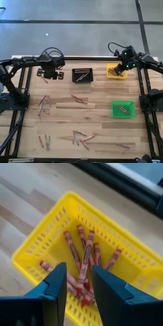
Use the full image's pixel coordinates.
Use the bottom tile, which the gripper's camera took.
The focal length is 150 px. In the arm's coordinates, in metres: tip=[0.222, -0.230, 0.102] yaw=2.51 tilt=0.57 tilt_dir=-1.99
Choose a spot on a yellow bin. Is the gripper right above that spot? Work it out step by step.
Yellow bin: at (44, 249)
Going straight down, the gripper lands at: (85, 271)
Offset right in the image ≈ -0.059 m
Offset up in the image ≈ 0.032 m
Image right, in the arm's axes = (cos(yaw), sin(yaw)) = (cos(2.51), sin(2.51)) = (-0.807, 0.590)
Image up, in the arm's axes = (-sin(yaw), cos(yaw)) = (-0.590, -0.807)
Move = offset right × image right + offset up × image up = -0.059 × (-0.807, 0.590) + 0.032 × (-0.590, -0.807) = (0.029, -0.061) m
Target = tip + move = (0.222, -0.230) + (0.029, -0.061) = (0.251, -0.291) m
Length of the move = √(0.029² + (-0.061)²) = 0.068 m
Lined up (within 0.02 m)? 0.068 ≥ 0.02, so no
